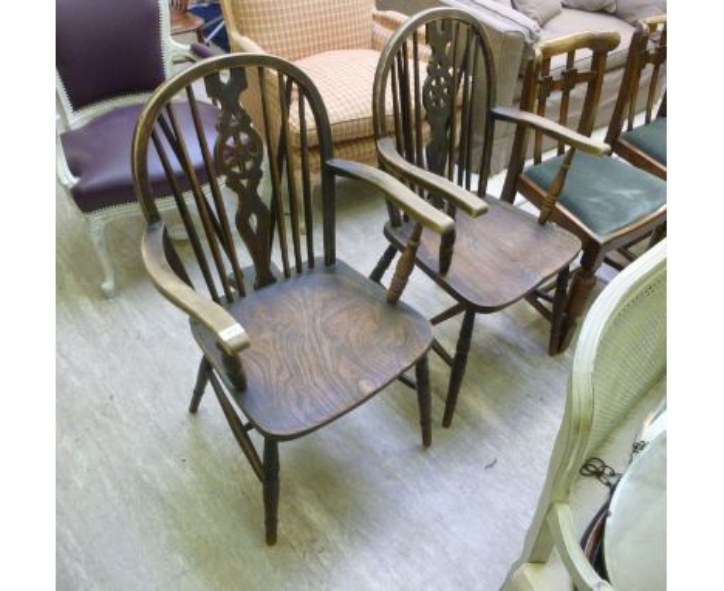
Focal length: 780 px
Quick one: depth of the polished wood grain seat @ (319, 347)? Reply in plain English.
Relative to the camera, the polished wood grain seat @ (319, 347) sits at a depth of 66.4 in.
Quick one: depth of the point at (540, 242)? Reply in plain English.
Relative to the camera, the point at (540, 242) sits at a depth of 78.0 in.
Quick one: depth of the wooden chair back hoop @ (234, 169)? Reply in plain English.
Relative to the camera, the wooden chair back hoop @ (234, 169) sits at a depth of 70.4 in.
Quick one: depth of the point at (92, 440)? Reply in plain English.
Relative to the camera, the point at (92, 440) sits at a depth of 78.8 in.
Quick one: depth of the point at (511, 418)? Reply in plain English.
Relative to the camera, the point at (511, 418) sits at a depth of 82.3 in.
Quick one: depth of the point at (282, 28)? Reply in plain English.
Relative to the camera, the point at (282, 28) sits at a depth of 104.2 in.
